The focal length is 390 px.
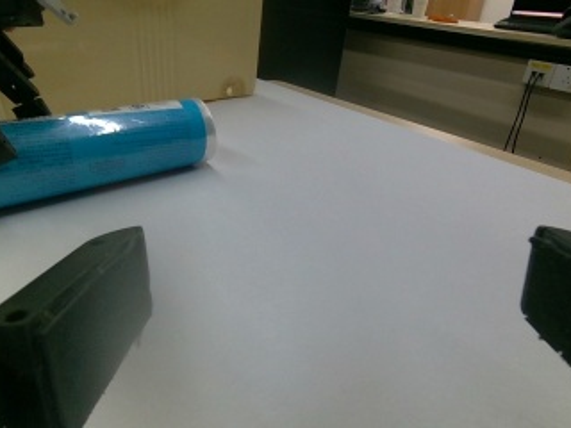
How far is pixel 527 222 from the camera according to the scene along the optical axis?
1.008ft

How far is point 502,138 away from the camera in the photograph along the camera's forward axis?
1.462 m

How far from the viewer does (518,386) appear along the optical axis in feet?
0.572

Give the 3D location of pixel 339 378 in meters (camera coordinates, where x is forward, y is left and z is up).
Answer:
(0.175, -0.025, -0.075)

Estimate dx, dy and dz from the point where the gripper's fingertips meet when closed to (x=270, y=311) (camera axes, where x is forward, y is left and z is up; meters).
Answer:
(0.098, 0.021, -0.046)

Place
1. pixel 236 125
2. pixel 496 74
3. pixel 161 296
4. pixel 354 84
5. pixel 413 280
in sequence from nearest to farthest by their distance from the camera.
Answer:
pixel 161 296 → pixel 413 280 → pixel 236 125 → pixel 496 74 → pixel 354 84

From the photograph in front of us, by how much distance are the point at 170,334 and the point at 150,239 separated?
8.6cm

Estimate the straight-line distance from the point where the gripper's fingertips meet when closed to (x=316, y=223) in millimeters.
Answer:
177

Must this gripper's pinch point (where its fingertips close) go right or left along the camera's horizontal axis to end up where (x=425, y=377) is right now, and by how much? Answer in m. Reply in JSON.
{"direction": "right", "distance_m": 0.052}

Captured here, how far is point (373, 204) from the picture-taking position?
0.319 meters

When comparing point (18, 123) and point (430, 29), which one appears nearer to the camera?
point (18, 123)

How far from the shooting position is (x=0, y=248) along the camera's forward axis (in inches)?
9.70

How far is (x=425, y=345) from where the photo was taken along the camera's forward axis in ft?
0.635

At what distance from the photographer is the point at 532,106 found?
4.439 ft

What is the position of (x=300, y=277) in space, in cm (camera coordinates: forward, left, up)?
(23.6, -0.9, -3.8)

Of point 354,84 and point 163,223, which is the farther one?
point 354,84

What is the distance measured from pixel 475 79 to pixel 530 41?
218 mm

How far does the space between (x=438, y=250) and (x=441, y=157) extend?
0.621 ft

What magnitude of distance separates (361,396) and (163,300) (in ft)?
0.375

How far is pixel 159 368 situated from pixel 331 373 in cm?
7.8

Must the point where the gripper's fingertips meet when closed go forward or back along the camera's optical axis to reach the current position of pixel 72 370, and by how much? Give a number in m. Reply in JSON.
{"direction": "back", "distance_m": 0.048}

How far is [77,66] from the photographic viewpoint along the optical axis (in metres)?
0.422

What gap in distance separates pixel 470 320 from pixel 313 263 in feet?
0.317

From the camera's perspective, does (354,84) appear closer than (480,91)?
No

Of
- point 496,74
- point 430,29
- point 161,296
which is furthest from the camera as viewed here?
point 430,29

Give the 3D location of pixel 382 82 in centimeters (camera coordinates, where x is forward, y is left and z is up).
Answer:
(177.0, -45.0, 60.5)

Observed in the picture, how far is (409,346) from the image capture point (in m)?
0.192
